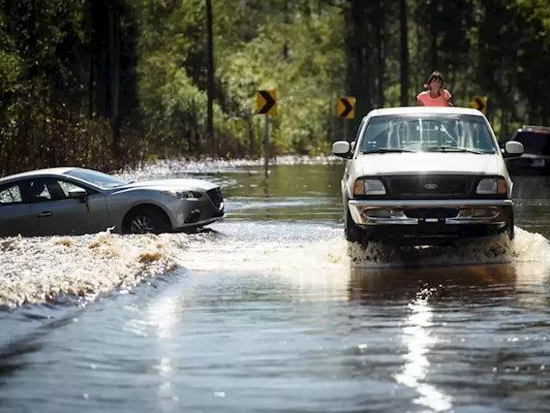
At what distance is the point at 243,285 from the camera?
52.5ft

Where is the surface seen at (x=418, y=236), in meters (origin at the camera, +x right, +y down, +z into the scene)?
(1.52, 0.31, 17.65)

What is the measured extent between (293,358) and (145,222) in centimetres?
1209

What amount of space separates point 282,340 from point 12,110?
30.7 m

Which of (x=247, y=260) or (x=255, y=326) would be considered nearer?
(x=255, y=326)

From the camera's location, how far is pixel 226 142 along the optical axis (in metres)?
68.9

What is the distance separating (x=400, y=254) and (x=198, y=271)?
104 inches

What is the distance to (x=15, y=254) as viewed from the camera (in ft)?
63.4

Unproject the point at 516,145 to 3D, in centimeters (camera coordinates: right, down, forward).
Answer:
(277, -69, 1918)

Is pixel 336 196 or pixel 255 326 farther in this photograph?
pixel 336 196

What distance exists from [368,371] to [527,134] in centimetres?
3565

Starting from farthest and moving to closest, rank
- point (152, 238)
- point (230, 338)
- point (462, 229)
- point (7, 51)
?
point (7, 51)
point (152, 238)
point (462, 229)
point (230, 338)

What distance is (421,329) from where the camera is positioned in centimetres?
1234

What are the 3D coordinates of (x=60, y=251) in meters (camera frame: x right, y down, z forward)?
(-2.50, 0.52, 19.49)

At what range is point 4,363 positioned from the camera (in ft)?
36.0

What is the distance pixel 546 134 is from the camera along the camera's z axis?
45.1m

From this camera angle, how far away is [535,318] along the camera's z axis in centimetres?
1303

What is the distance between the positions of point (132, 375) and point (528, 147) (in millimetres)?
36461

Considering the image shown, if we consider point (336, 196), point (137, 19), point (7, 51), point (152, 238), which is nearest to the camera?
point (152, 238)

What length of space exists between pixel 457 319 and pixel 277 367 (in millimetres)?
2860

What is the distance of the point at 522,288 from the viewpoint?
15.4 m

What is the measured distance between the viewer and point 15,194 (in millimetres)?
23381

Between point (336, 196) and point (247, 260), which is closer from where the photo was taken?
point (247, 260)
